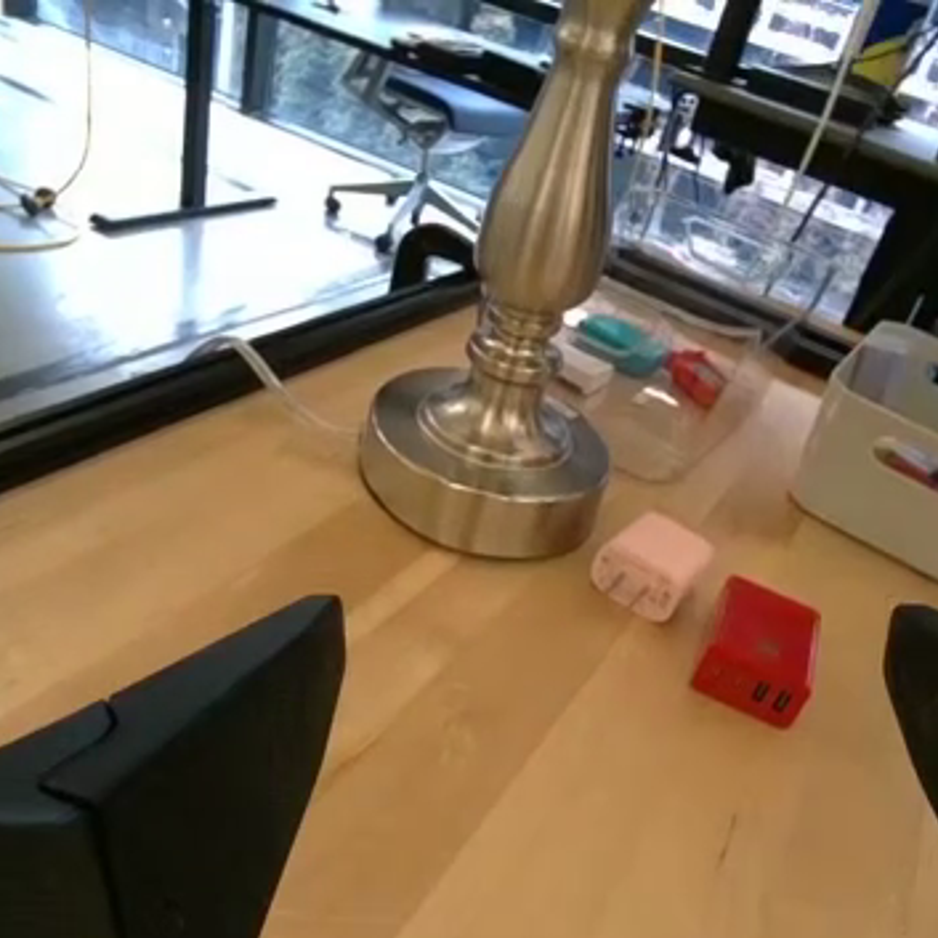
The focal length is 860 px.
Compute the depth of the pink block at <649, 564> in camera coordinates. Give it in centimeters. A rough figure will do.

39 centimeters

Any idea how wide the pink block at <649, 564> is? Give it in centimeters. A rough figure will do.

5 centimeters

